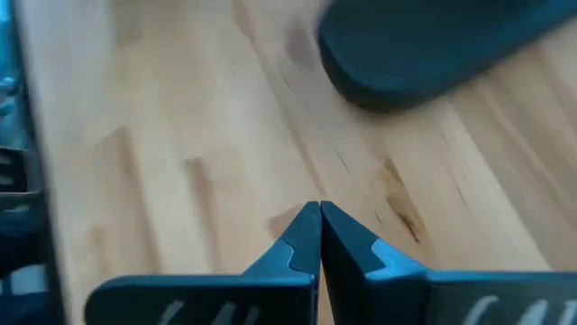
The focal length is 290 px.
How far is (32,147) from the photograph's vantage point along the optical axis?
0.267 meters

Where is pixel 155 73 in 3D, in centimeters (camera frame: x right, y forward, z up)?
(-11.6, 24.5, 7.5)

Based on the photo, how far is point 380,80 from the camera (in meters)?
0.153

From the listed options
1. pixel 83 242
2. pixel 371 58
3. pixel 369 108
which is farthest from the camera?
pixel 83 242

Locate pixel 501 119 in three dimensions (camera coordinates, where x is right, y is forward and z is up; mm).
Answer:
(118, 164, 24)

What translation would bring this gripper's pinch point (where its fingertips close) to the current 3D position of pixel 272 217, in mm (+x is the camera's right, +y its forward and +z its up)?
(-24, 85, -18)

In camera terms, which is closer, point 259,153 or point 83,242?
point 259,153

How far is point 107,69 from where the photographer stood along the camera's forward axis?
263mm

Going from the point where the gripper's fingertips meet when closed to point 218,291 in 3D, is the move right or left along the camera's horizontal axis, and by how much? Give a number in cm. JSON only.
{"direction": "left", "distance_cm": 1.9}

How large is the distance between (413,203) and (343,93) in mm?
76

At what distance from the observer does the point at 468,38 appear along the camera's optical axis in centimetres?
14.3

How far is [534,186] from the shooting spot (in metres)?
0.155

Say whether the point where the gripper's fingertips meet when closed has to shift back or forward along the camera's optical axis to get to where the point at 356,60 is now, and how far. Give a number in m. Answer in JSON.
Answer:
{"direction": "forward", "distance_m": 0.049}

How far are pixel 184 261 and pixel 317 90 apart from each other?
0.502ft

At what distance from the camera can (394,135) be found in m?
0.180

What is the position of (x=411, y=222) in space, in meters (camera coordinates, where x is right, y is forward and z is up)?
(0.069, 0.170, -0.035)

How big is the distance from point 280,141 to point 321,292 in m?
0.100

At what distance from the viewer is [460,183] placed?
0.542 feet

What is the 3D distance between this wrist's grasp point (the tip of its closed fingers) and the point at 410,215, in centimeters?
8.5

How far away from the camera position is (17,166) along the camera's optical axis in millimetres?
251

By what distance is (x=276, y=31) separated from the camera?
21.7 centimetres

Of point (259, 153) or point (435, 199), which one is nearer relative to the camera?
point (435, 199)

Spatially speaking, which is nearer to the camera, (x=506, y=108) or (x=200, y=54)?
(x=506, y=108)

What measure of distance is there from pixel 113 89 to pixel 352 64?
215 mm

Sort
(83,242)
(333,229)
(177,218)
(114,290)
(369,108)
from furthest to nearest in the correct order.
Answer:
(83,242) → (177,218) → (369,108) → (333,229) → (114,290)

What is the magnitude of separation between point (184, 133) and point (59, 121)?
5.59 inches

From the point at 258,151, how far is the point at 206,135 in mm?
45
